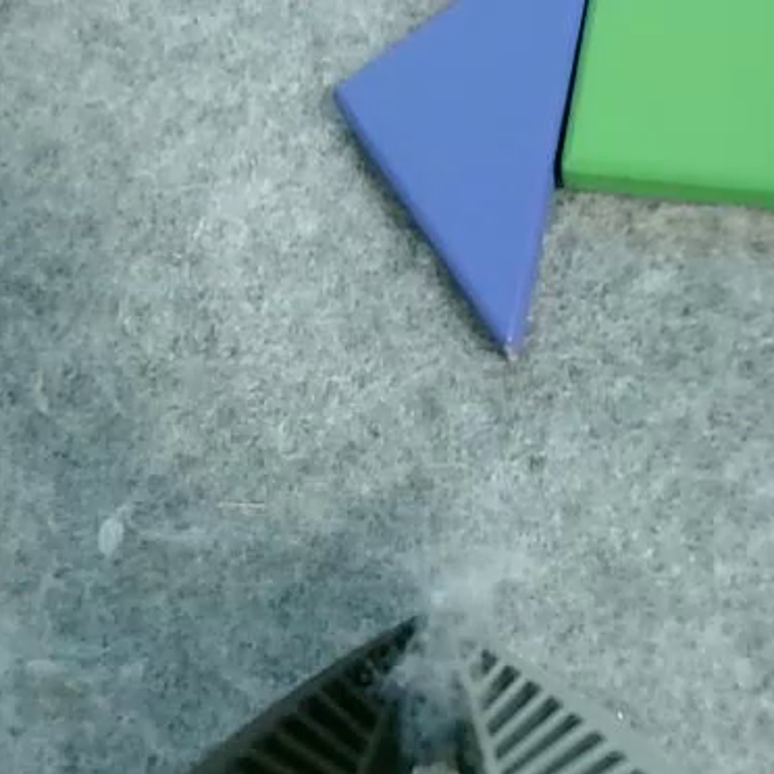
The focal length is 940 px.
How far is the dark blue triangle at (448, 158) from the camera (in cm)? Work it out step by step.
True size ~ 2.9 cm
Edges: (358, 143), (555, 177)
Apparent size = sqrt((555 - 358)**2 + (177 - 143)**2) = 200 px
Distance = focal length * true size / apparent size = 940 * 2.9 / 200 = 13.6 cm
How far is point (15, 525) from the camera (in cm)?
15.0
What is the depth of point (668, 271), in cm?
13.5
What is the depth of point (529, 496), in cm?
13.5
